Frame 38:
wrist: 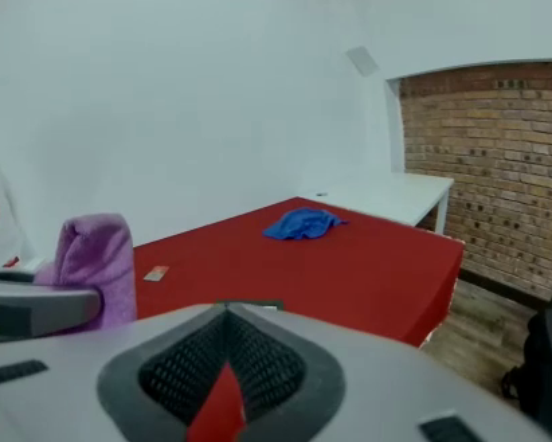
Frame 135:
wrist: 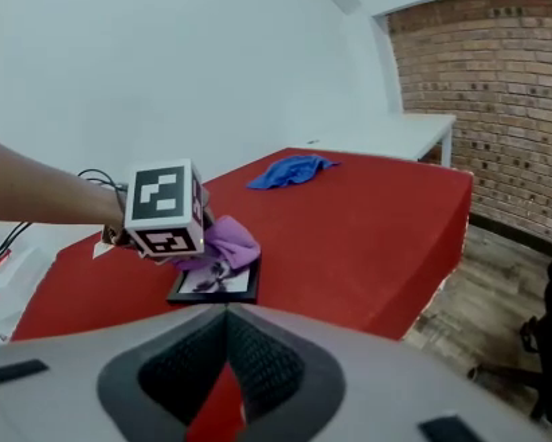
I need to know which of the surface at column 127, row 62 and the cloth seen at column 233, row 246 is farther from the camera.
the surface at column 127, row 62
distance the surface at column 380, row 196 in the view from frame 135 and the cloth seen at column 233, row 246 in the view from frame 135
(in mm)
363 mm
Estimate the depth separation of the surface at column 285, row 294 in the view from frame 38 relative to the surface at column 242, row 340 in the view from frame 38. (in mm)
382 mm
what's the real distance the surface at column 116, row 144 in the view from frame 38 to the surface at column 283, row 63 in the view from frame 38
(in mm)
943 mm
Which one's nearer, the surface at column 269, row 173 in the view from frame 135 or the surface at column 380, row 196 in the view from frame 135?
the surface at column 380, row 196 in the view from frame 135
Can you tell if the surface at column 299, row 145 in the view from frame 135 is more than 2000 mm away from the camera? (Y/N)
N
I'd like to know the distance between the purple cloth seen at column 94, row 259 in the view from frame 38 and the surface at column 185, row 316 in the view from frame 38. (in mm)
93 mm
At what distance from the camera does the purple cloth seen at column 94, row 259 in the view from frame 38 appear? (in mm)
107 mm
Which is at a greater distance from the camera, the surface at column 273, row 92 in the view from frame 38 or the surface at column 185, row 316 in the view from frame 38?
the surface at column 273, row 92 in the view from frame 38
